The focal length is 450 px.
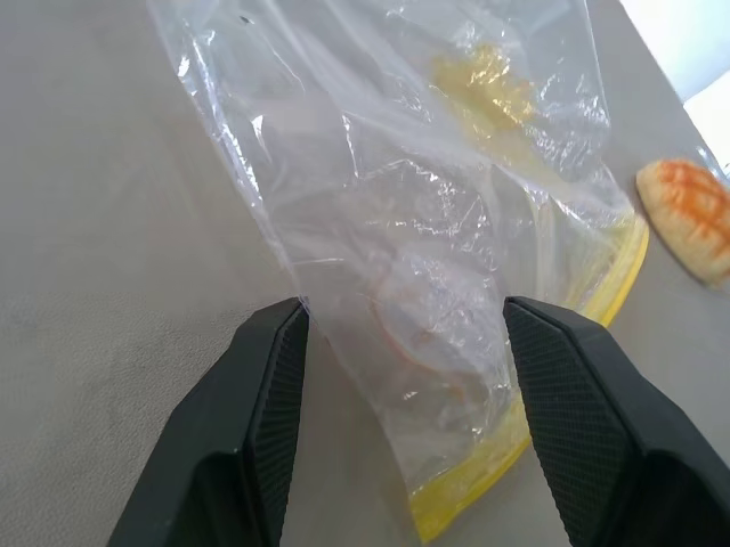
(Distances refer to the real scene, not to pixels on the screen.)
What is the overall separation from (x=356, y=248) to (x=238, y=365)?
51 millimetres

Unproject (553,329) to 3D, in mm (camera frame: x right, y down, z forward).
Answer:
(33, 9, 78)

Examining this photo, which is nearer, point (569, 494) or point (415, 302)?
point (569, 494)

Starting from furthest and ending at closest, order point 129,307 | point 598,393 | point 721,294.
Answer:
point 721,294, point 129,307, point 598,393

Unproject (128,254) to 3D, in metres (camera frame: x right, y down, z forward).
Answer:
(-0.052, -0.005, 0.099)

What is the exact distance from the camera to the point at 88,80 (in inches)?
4.38

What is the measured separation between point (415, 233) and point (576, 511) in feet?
0.253

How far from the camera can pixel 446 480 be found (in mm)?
107

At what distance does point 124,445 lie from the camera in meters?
0.084

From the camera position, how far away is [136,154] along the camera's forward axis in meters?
0.110

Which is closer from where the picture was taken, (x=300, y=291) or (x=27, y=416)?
(x=27, y=416)

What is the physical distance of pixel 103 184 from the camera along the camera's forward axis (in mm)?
103

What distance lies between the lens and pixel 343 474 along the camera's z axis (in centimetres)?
9.3

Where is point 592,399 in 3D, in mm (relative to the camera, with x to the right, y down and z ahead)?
(33, 18, 65)

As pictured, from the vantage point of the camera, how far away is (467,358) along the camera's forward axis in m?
0.119

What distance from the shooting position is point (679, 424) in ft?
0.198

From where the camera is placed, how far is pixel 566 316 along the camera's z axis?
0.084 metres

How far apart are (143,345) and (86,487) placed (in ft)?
0.089

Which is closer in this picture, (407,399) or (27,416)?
(27,416)

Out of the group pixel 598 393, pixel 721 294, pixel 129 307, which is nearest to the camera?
pixel 598 393

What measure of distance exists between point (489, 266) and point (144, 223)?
0.094 m

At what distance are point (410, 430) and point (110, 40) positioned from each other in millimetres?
128

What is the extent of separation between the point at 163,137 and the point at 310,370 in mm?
70
